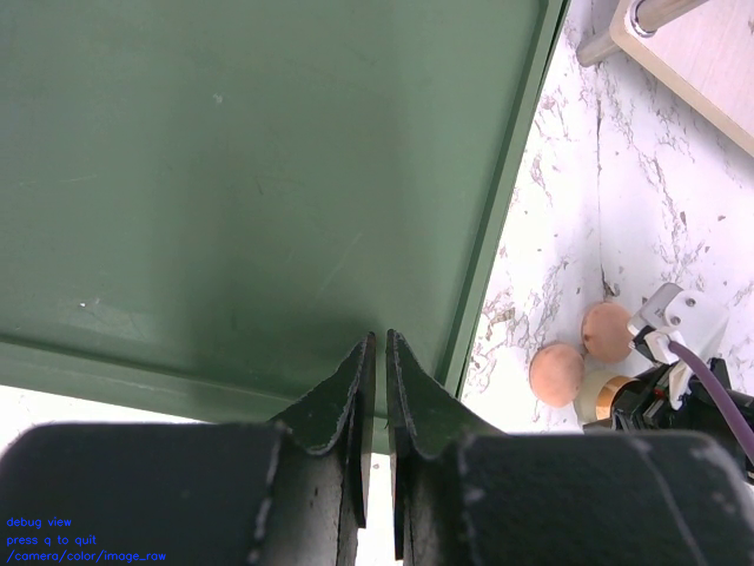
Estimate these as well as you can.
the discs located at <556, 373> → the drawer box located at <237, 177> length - 0.374 m.
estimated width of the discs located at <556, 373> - 0.051 m.
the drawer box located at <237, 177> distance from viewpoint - 0.136 m.
